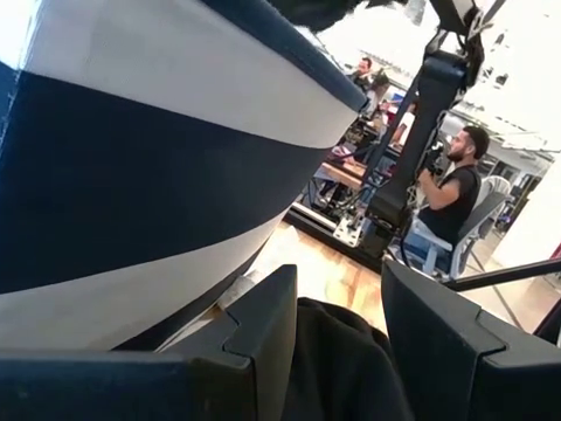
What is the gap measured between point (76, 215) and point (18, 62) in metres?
0.046

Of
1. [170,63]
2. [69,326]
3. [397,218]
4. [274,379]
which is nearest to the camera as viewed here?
[274,379]

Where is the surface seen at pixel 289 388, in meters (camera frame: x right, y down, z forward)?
(0.005, 0.090, 0.190)

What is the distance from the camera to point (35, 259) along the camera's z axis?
113 millimetres

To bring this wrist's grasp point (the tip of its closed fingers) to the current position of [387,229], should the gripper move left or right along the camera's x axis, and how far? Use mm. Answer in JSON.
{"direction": "right", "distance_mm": 201}

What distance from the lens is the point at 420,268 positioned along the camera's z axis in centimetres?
281.0

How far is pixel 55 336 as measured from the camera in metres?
0.147

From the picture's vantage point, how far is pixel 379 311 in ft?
1.990

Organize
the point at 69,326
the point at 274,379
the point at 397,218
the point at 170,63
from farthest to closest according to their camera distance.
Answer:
the point at 397,218, the point at 69,326, the point at 170,63, the point at 274,379

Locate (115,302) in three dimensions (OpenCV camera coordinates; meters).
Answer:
(-0.070, 0.039, 0.165)

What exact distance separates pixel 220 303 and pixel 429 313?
381mm

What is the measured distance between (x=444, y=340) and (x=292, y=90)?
0.391 ft

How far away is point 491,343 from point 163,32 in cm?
9.9

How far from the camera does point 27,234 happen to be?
0.106m

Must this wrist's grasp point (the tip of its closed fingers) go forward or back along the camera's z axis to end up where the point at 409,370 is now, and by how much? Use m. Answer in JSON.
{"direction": "back", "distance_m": 0.026}

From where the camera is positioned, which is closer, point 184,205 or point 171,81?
point 171,81

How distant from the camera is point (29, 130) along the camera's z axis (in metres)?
0.089

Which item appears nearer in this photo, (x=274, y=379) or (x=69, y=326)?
(x=274, y=379)

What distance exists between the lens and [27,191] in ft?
0.320

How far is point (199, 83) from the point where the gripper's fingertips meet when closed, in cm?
7.1

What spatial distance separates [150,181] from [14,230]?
0.040 metres

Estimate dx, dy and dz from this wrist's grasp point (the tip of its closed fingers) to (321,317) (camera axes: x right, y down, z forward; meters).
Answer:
(0.011, 0.049, 0.135)

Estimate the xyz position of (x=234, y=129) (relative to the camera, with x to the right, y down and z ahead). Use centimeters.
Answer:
(-1.7, -3.1, 14.5)

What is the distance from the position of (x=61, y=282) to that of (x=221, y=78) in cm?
8.5

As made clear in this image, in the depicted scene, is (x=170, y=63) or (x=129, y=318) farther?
(x=129, y=318)

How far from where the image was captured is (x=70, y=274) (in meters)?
0.129

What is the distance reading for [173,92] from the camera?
111 millimetres
